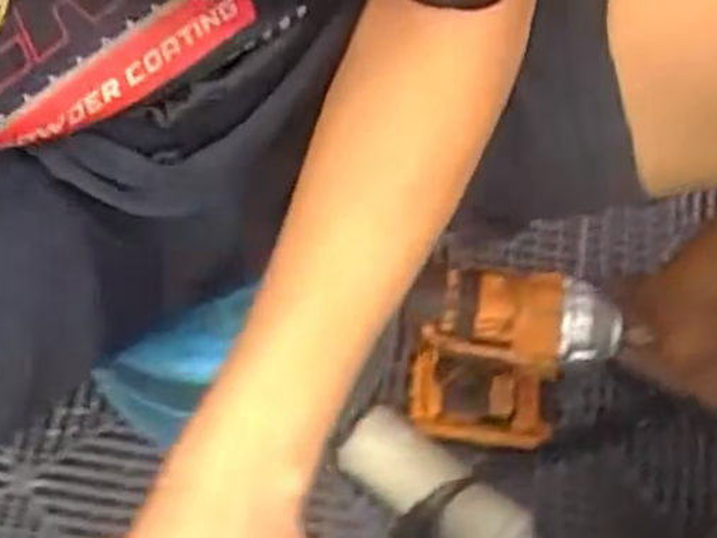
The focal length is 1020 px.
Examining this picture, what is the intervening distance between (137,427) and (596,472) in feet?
1.220

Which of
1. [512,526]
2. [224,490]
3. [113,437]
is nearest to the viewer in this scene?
[224,490]

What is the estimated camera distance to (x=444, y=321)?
634mm

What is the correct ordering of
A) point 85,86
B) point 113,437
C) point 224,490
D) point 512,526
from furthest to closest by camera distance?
point 113,437 → point 512,526 → point 85,86 → point 224,490

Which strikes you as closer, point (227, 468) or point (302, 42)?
point (227, 468)

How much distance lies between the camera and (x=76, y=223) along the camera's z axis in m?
0.507

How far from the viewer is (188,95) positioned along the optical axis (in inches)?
18.26

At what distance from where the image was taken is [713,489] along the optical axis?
0.821 m

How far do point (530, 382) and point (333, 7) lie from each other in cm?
41.4

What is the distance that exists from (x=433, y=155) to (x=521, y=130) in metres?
0.099

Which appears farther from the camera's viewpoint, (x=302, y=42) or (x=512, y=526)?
(x=512, y=526)

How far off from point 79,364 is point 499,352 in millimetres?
261

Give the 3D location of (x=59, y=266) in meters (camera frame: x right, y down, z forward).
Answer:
(-0.145, -0.001, 0.499)

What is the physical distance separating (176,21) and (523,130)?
0.565 ft

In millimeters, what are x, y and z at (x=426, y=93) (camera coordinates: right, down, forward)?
(28, -72, 415)

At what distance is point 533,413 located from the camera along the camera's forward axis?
79.8 centimetres

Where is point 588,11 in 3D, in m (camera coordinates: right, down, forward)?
(0.105, -0.118, 0.462)

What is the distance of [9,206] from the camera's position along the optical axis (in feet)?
1.567

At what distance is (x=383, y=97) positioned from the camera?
422mm

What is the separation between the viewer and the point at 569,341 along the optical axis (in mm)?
633

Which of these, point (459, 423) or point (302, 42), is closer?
point (302, 42)

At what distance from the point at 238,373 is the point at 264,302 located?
34 mm

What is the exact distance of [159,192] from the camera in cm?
50.0
